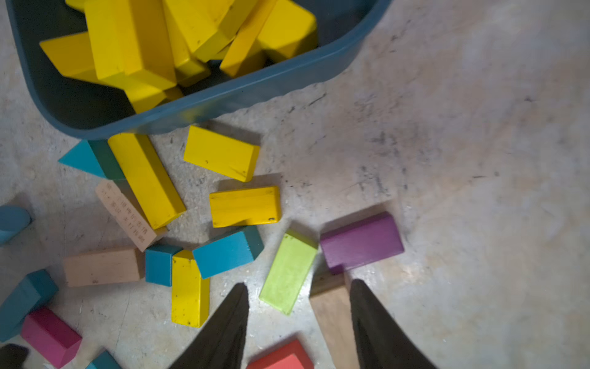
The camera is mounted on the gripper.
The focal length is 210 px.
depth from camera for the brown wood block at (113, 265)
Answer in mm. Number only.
202

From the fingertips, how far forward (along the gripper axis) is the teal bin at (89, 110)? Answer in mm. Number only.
101

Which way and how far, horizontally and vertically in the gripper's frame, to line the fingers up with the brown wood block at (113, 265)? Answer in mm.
181 to the left, 71 down

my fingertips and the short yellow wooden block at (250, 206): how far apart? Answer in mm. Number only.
92

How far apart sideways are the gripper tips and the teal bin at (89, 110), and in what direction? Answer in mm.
162 to the left

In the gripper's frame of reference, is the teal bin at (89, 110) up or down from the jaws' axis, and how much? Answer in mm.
62 up

